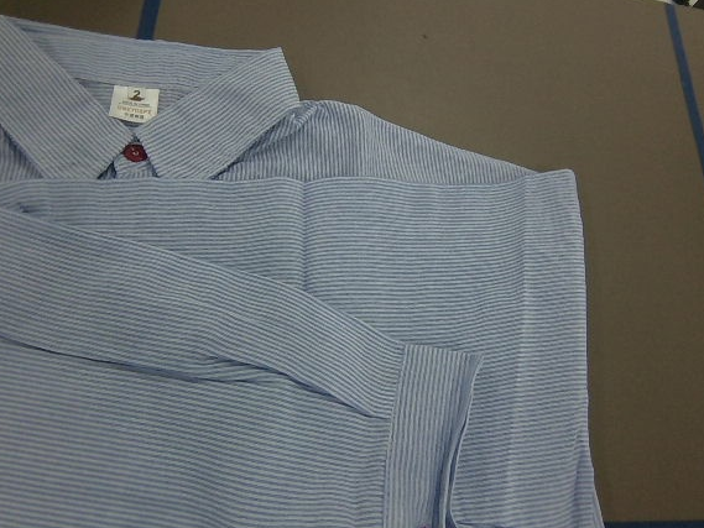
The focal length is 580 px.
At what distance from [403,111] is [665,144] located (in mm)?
198

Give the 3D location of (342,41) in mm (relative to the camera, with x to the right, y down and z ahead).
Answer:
(-7, -152, 391)

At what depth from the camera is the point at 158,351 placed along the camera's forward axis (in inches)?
11.27

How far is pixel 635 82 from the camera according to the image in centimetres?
43.4

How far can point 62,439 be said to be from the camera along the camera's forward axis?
0.866 feet

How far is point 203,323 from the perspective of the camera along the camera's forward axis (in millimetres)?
296

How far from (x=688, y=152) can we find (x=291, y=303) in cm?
31.8

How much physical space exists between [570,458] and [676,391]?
3.73 inches

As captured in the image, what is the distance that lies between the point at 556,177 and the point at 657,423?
0.528 feet

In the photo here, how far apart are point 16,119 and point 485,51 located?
0.307 metres

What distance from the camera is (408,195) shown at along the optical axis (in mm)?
354

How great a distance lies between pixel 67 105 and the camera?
1.070ft

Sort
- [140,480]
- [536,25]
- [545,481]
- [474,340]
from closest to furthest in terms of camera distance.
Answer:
[140,480] → [545,481] → [474,340] → [536,25]

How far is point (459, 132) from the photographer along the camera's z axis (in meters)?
0.382

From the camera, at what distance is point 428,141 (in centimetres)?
37.3

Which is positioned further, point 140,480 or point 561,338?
point 561,338

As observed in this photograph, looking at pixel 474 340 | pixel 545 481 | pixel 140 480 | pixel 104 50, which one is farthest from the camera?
pixel 104 50

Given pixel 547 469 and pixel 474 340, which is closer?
pixel 547 469

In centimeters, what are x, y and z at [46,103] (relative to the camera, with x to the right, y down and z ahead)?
(-17.2, -9.1, 32.3)

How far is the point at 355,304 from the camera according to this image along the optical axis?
319mm

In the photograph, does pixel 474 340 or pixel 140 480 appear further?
pixel 474 340

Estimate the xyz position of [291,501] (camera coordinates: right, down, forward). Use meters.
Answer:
(-0.027, 0.107, 0.262)

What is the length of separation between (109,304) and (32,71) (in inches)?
5.79
